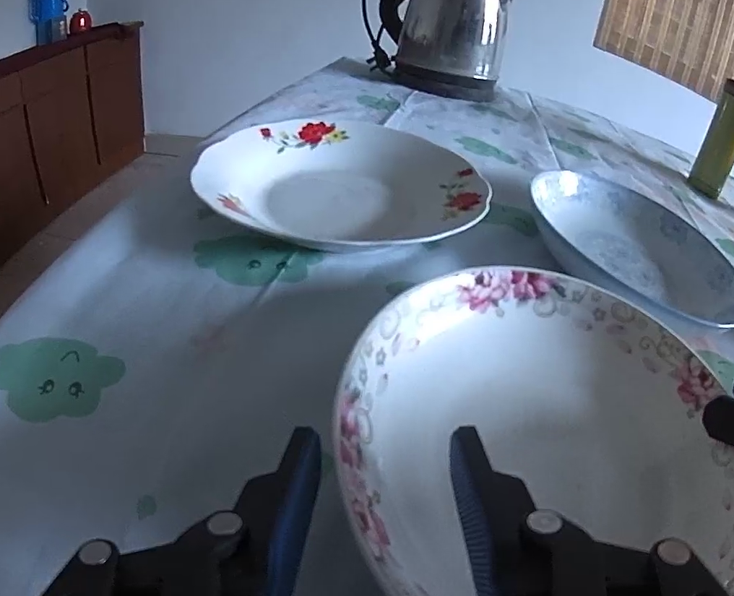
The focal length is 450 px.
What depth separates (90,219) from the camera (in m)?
1.669

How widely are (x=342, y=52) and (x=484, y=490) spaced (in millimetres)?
2027

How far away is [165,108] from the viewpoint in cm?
209.6

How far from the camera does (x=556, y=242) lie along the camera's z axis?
0.227 metres

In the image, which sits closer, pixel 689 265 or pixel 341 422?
pixel 341 422

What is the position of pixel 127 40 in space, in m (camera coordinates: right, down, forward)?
(-1.224, -1.334, 1.730)

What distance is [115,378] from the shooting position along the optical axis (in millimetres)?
157

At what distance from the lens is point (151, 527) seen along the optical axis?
11.4 centimetres

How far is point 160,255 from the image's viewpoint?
0.220 m

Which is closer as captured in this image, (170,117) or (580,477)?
(580,477)

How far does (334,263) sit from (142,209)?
0.136 m

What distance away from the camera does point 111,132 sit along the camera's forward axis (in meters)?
1.899

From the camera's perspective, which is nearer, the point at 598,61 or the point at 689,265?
the point at 689,265

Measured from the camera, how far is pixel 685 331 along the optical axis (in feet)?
0.649

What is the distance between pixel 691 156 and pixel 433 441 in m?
0.927

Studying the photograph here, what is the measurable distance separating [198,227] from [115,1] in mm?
2506

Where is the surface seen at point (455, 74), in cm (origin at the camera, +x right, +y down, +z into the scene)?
(12.2, -32.0, 56.2)

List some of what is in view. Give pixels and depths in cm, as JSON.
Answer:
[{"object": "pink-flowered plate", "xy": [547, 428], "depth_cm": 16.0}, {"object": "red-flowered plate", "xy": [339, 186], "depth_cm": 29.2}, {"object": "steel kettle", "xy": [446, 23], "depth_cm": 53.1}, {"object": "blue-patterned plate", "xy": [634, 247], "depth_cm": 29.4}, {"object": "green canister", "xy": [721, 139], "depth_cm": 45.9}]
